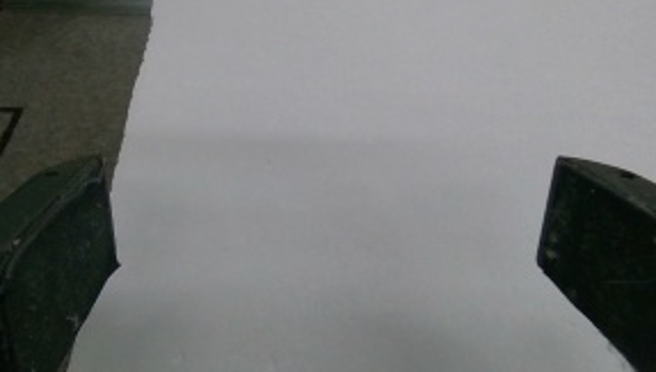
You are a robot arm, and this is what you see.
### Compared with the spot at pixel (506,12), is the spot at pixel (554,332) farther from the camera?
no

### i need the depth for the spot at pixel (517,74)
(in cm) Round it.
About 23 cm.

### Is the spot at pixel (554,5) less than 10 cm away from where the picture was taken?
no

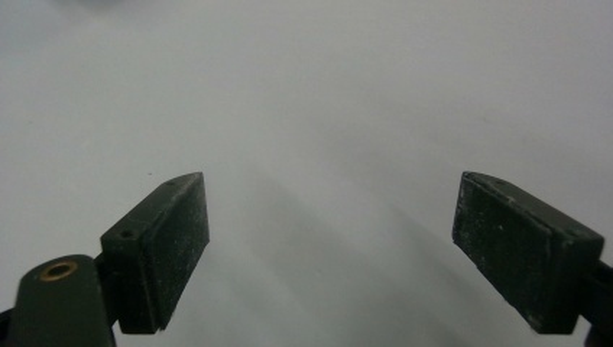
### Compared with the spot at pixel (450,145), is the spot at pixel (182,304) farther from the camera?
no

### i need the depth for the spot at pixel (360,165)
(in cm) Round it.
About 13 cm.

### Is the spot at pixel (505,151) less than 20 cm away from where the picture was taken?
yes

